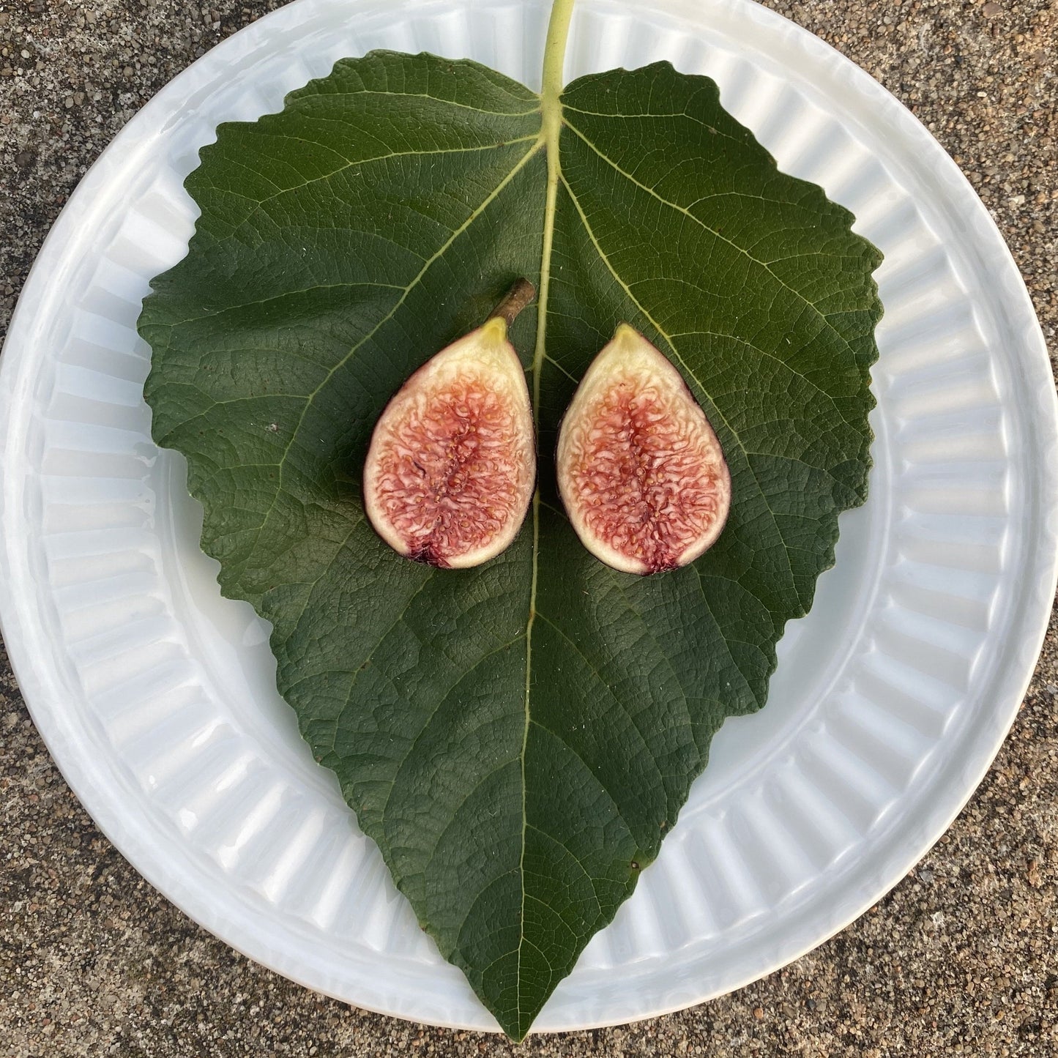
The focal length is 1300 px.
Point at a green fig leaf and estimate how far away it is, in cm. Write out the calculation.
Position in the image: (532, 637)
Edges: (480, 66), (525, 1029)
Apparent span = sqrt((525 - 480)^2 + (1029 - 66)^2) = 964 px
Physical span: about 20.1 cm
Depth = focal length * physical span / apparent span = 1300 * 20.1 / 964 = 27.1 cm
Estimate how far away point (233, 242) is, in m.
0.264
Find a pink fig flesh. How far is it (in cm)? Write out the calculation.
Position in the image: (641, 461)
Edges: (618, 328), (660, 572)
Apparent span = sqrt((660 - 618)^2 + (572 - 328)^2) = 248 px
Physical span: about 5.1 cm
Depth = focal length * physical span / apparent span = 1300 * 5.1 / 248 = 26.7 cm
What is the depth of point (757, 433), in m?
0.272
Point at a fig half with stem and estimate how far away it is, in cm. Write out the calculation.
Position in the image: (457, 449)
Edges: (423, 560), (520, 280)
Apparent span = sqrt((520 - 423)^2 + (560 - 280)^2) = 296 px
Physical span: about 6.1 cm
Depth = focal length * physical span / apparent span = 1300 * 6.1 / 296 = 26.8 cm
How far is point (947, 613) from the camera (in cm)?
28.7
